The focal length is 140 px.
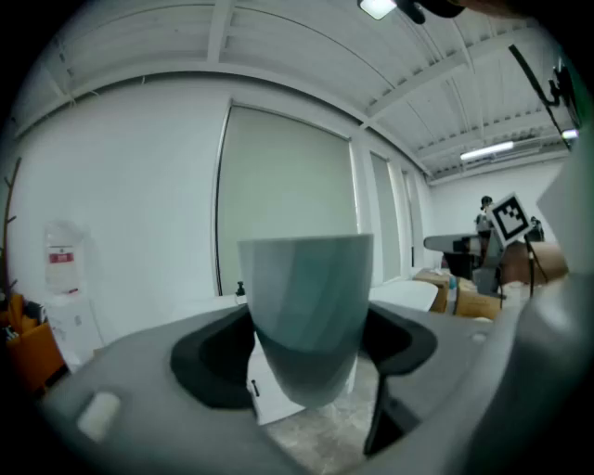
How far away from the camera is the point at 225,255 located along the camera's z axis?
1.046 metres

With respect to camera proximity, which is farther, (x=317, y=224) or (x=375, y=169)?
(x=375, y=169)

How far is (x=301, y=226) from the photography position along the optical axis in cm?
138.0

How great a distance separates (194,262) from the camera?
33.51 inches

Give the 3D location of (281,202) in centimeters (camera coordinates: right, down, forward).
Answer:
(-17.2, -32.0, 130.1)

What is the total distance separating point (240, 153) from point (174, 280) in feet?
3.943

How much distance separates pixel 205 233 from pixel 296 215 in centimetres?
81.8

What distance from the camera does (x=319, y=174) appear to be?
155.1 centimetres

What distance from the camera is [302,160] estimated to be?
145.4cm

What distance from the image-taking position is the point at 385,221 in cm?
218.4

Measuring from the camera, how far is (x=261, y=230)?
1193mm

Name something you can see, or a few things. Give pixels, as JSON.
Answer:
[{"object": "grey-blue cup", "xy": [307, 311]}]

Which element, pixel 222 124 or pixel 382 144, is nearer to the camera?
pixel 222 124

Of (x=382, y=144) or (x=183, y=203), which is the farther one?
(x=382, y=144)

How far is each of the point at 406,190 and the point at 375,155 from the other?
1.335m

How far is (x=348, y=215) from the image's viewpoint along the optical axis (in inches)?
67.31

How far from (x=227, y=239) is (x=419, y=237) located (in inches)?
147.60

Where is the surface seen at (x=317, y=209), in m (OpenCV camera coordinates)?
(0.196, -0.294, 1.492)
